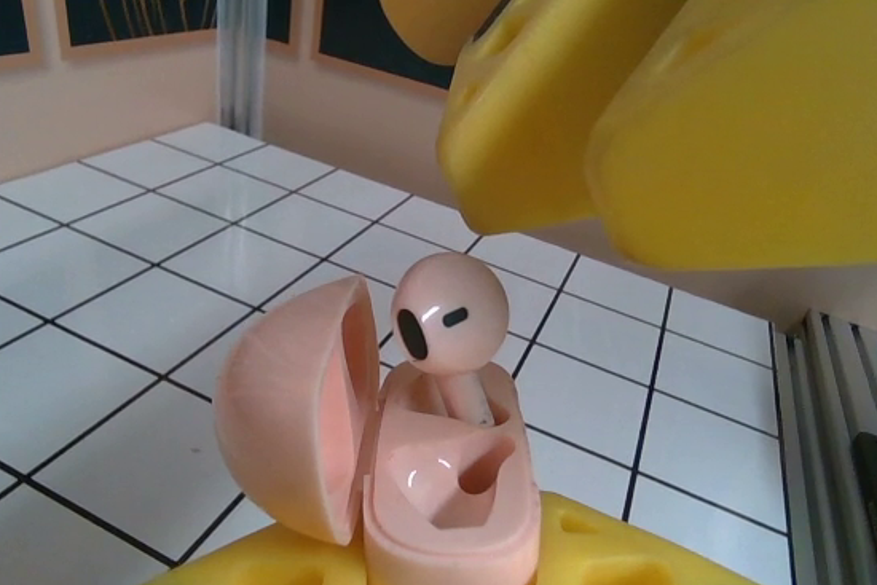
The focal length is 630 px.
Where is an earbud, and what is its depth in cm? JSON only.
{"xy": [452, 308], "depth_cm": 7.6}
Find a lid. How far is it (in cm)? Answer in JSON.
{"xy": [298, 383], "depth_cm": 6.6}
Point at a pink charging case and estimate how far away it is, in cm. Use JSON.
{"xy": [327, 451], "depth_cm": 6.7}
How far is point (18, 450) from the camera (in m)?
0.342
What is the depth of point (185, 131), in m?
0.763
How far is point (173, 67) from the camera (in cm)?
72.2
